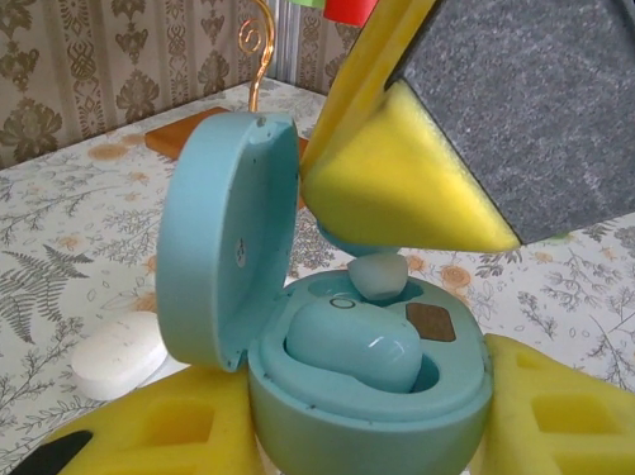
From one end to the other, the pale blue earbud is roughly 20 millimetres.
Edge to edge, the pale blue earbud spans 11 millimetres.
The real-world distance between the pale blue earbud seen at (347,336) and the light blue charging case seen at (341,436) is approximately 14 millimetres.
